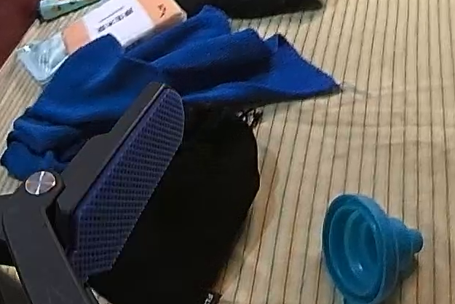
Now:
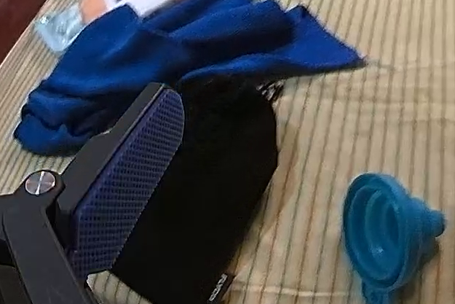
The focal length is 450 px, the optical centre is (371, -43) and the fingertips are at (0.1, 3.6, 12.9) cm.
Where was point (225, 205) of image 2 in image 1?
[211, 224]
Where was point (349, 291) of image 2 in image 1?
out of view
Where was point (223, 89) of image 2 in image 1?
[204, 117]
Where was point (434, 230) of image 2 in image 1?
[412, 248]
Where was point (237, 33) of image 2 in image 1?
[216, 62]
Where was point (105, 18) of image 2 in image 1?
[87, 48]
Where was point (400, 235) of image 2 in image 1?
[378, 253]
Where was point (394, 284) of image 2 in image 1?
[374, 300]
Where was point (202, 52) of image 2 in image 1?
[182, 80]
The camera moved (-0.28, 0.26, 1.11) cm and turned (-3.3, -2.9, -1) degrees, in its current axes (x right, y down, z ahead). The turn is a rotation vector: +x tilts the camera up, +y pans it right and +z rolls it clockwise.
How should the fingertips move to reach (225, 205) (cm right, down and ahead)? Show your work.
Match in image 1: (211, 224)
Lens distortion: too large to triangulate
Depth by eye ≈ 21.5 cm
Right of the camera ≈ -8.2 cm
Down from the camera ≈ 13.8 cm
Offset = (right, down, depth) − fingertips = (-8.2, 13.8, 21.5) − (0.1, 3.6, 12.9) = (-8.3, 10.2, 8.6) cm
Would the fingertips close on that exact spot? no
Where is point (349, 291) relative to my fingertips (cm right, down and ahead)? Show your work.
Match in image 1: out of view, so can't triangulate
Depth by eye ≈ 18.8 cm
Right of the camera ≈ -1.2 cm
Down from the camera ≈ 17.4 cm
Offset = (right, down, depth) − fingertips = (-1.2, 17.4, 18.8) − (0.1, 3.6, 12.9) = (-1.3, 13.8, 5.9) cm
Would the fingertips close on that exact spot? no
